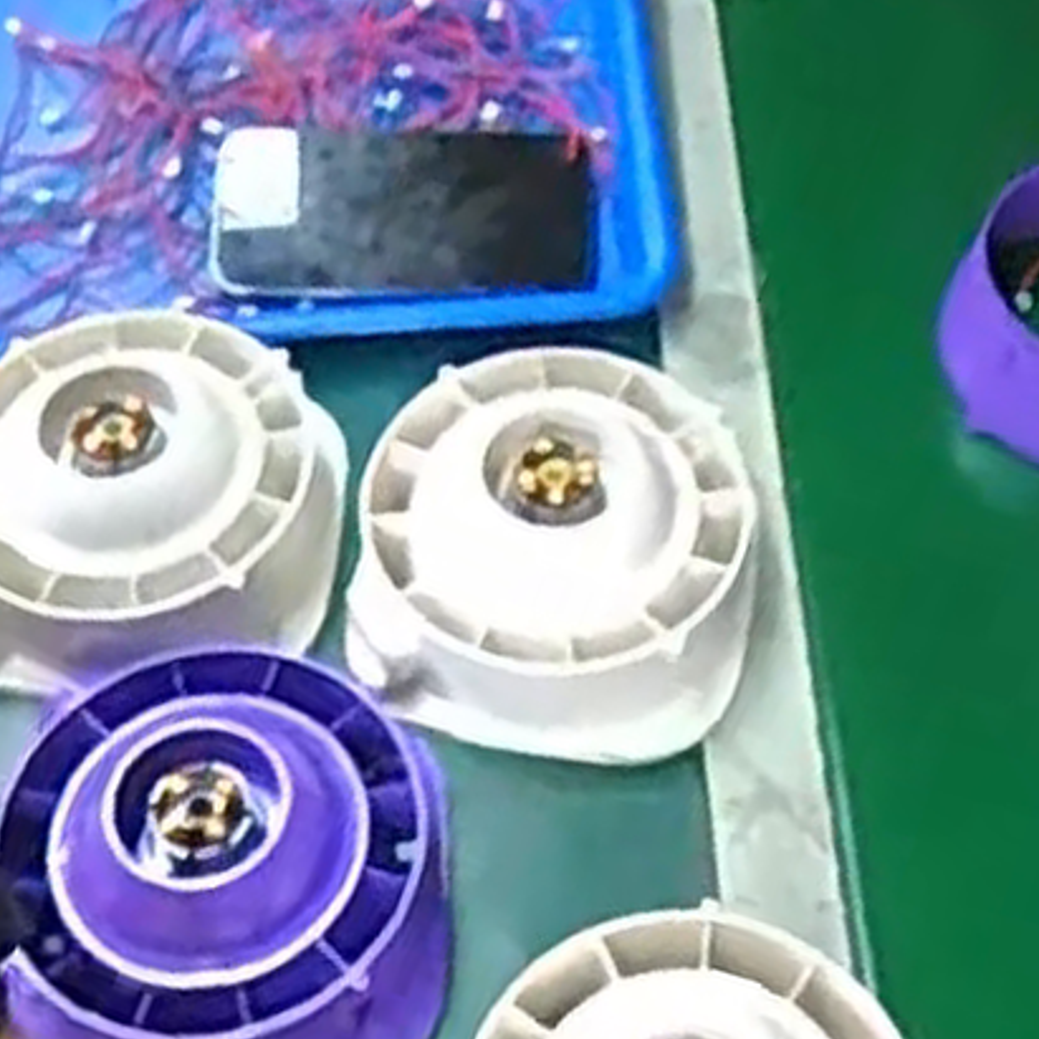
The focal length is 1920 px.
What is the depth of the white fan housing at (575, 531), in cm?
65.5
